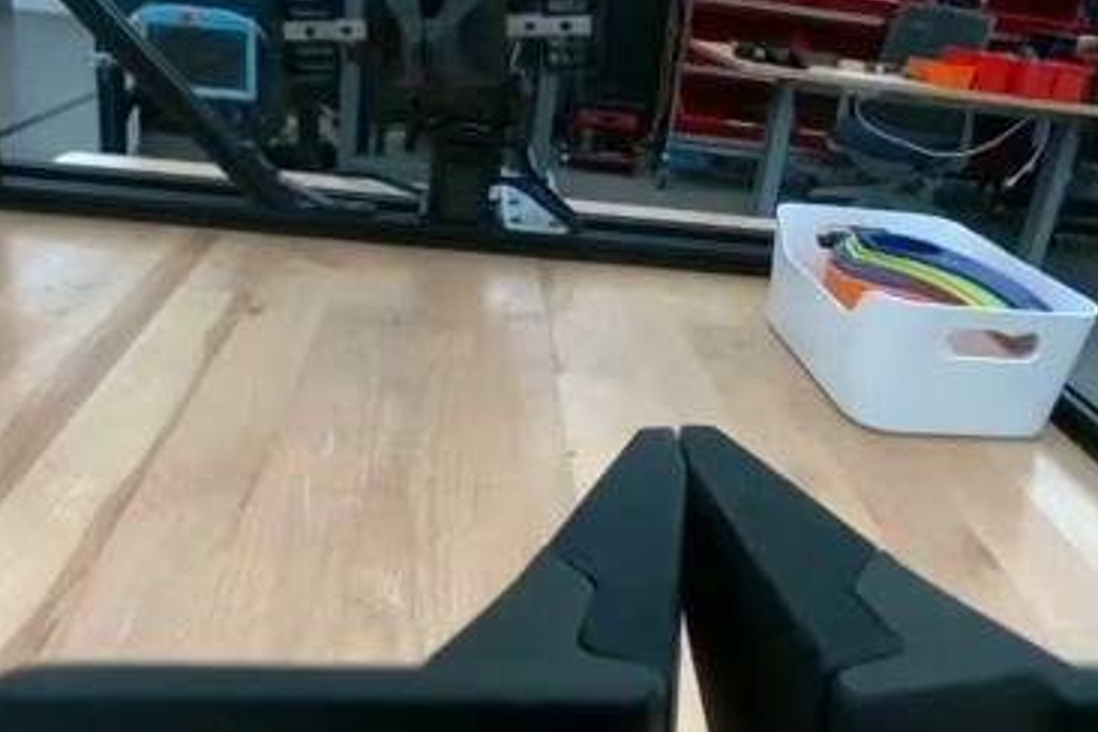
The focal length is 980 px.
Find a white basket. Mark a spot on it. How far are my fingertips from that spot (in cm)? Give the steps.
Where the fingertips would meet: pixel (671, 465), depth ≈ 10.9 cm
White basket: pixel (883, 349), depth ≈ 51.6 cm
Ahead = object depth - fingertip depth = 51.6 - 10.9 = 40.7 cm
Right of the fingertips ≈ 15.2 cm
Down from the fingertips ≈ 0.8 cm
Total distance = √(ahead² + right² + down²) = √(40.7² + 15.2² + 0.8²) = 43.5 cm
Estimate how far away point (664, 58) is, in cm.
382.6
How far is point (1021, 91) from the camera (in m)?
3.25
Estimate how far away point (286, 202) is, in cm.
71.1
